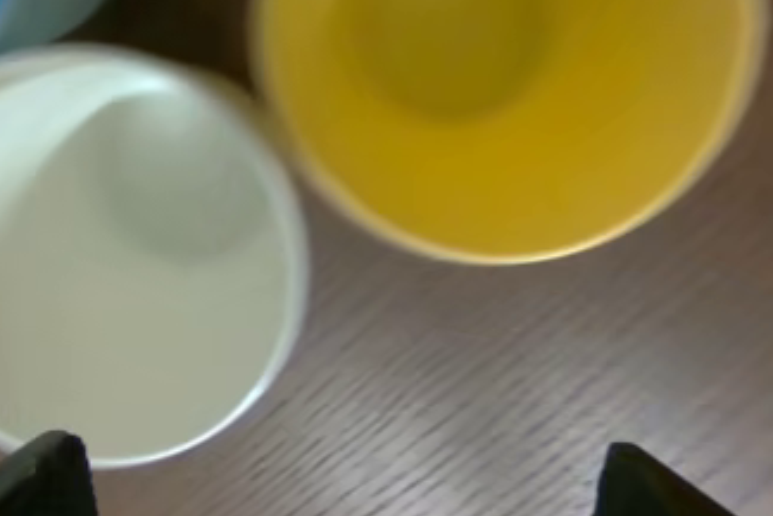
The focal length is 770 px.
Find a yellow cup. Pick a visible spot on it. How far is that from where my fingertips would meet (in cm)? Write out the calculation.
Where the fingertips would meet: at (331, 503), depth ≈ 9.5 cm
Yellow cup: at (512, 24), depth ≈ 19.8 cm
Forward = object depth - fingertip depth = 19.8 - 9.5 = 10.3 cm
Right of the fingertips ≈ 4.6 cm
Down from the fingertips ≈ -8.5 cm
Straight-line distance = √(forward² + right² + down²) = √(10.3² + 4.6² + (-8.5)²) = 14.1 cm
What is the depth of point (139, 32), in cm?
20.4
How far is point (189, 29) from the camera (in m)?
0.203
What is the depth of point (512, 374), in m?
0.225
